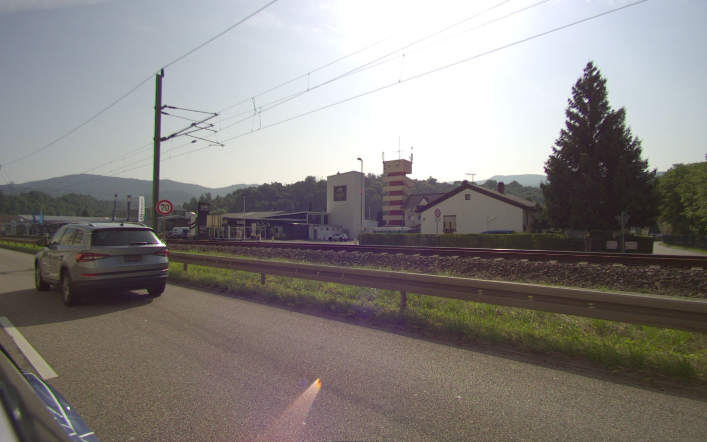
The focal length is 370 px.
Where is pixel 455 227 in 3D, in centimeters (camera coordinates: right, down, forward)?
(970, 63, 3305)

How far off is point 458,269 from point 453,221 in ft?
81.8

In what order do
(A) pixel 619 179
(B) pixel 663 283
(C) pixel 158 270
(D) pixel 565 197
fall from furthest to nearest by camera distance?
(D) pixel 565 197, (A) pixel 619 179, (B) pixel 663 283, (C) pixel 158 270

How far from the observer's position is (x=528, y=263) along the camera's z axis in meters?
9.14

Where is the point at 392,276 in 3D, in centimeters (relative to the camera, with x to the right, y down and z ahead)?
(109, 134, 902)

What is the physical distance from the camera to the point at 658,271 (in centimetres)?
718

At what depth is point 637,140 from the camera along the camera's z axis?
2522 centimetres

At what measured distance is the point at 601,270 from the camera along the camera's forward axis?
299 inches

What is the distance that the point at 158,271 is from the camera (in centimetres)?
600

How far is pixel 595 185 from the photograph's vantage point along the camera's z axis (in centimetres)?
2463

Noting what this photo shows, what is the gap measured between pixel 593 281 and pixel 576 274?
0.41m

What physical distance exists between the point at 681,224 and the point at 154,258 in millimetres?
61885

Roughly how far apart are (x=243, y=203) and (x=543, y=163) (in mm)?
32566

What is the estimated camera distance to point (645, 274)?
706 cm

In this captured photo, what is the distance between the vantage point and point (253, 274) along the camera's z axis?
8714 mm

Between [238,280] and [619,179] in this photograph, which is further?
[619,179]

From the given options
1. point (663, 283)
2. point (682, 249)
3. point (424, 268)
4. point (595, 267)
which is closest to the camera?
point (663, 283)

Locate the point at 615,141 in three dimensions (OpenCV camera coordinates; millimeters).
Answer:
(18372, -5230, 25276)

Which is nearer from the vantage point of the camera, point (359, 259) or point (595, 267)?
point (595, 267)

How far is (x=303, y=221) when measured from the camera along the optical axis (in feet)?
261

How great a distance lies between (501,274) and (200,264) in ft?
21.7

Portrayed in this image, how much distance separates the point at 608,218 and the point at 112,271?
95.8 ft

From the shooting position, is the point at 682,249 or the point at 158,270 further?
the point at 682,249
